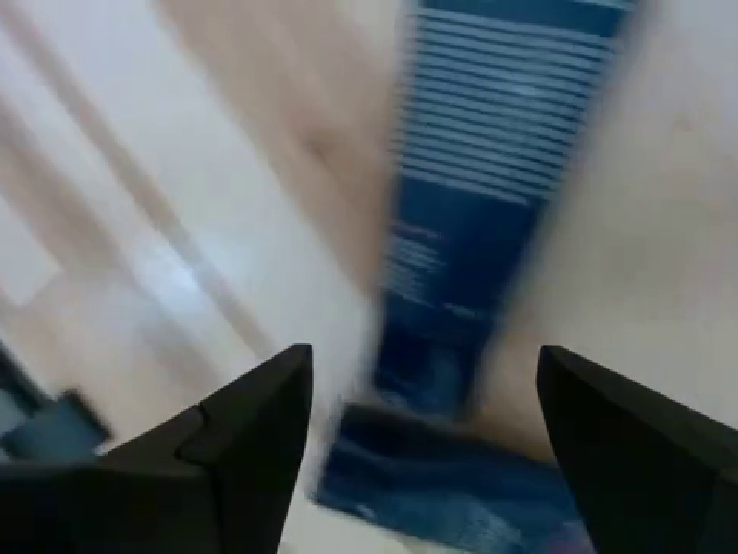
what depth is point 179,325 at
15.8cm.
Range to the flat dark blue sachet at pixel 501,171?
9.7cm.
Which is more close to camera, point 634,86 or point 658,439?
Point 658,439.
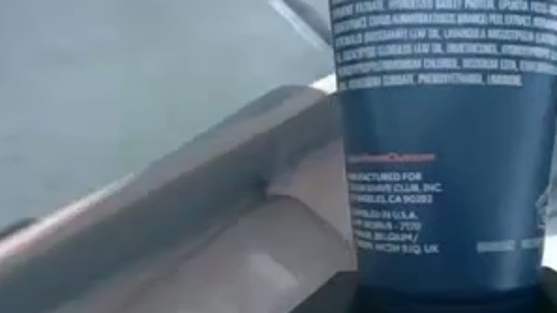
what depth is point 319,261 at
34.2cm.
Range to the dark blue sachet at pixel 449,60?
8.3cm.
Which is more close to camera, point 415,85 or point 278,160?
Point 415,85.
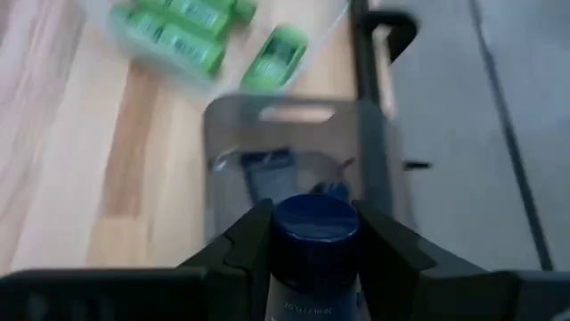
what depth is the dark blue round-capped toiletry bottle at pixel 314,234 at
8.1cm.
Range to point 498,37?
186.2cm.
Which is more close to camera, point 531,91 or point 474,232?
Point 474,232.
